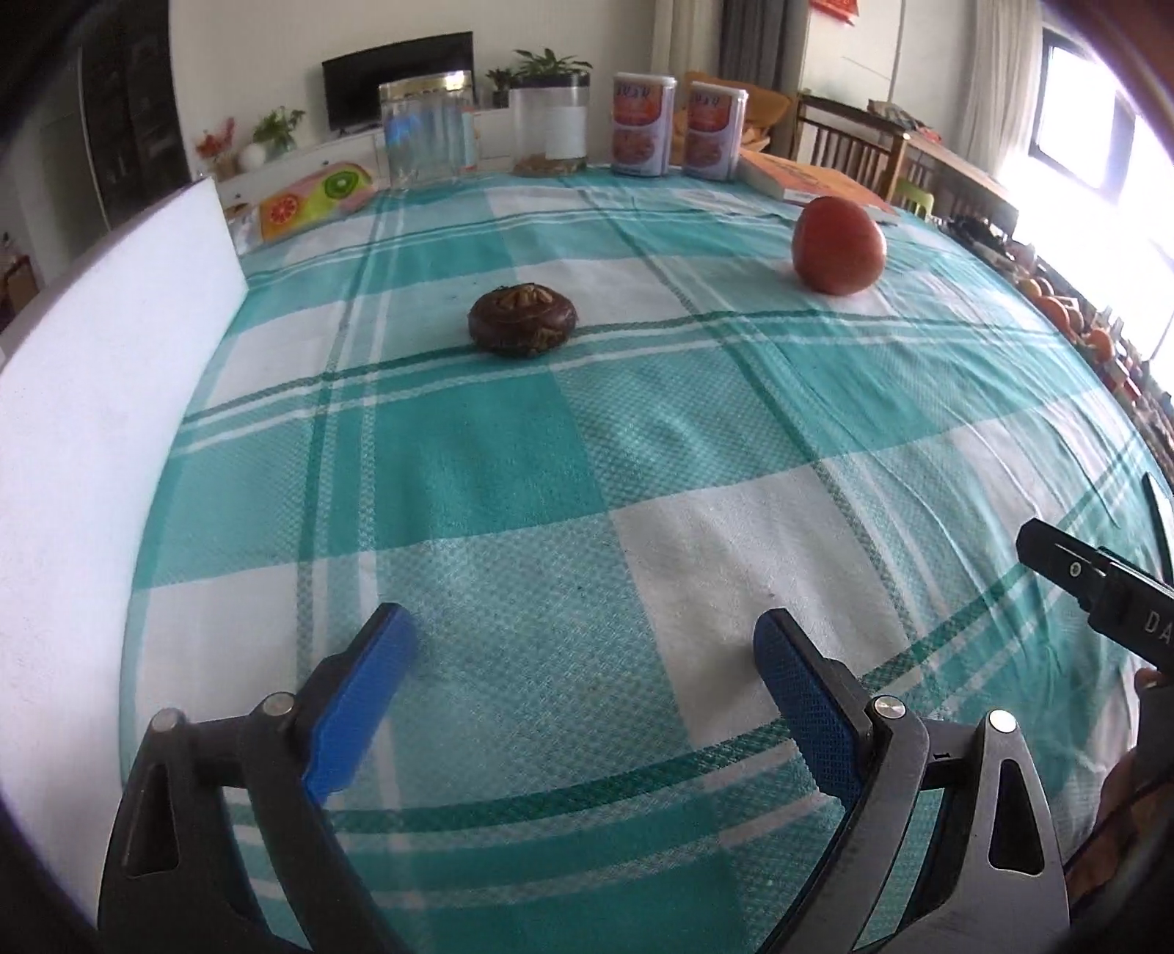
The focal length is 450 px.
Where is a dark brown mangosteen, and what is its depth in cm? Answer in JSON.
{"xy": [523, 321], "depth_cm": 17.3}
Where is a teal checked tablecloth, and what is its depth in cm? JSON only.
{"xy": [514, 456], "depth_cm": 15.1}
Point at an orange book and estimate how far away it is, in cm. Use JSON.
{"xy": [815, 184], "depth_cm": 38.9}
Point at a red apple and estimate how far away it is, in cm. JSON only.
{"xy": [837, 246], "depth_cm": 20.9}
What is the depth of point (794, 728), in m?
0.082
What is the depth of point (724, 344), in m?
0.195
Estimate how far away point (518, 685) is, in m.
0.106
